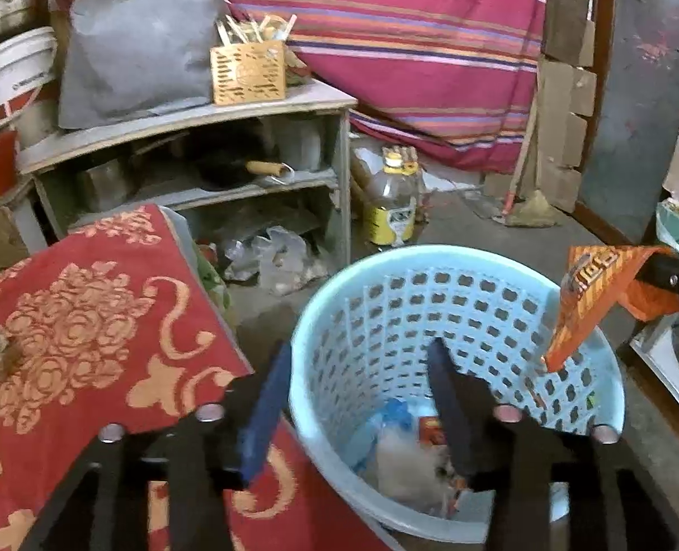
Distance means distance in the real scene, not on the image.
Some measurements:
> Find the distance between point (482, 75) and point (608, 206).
818 mm.
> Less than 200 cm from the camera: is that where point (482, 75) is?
Yes.
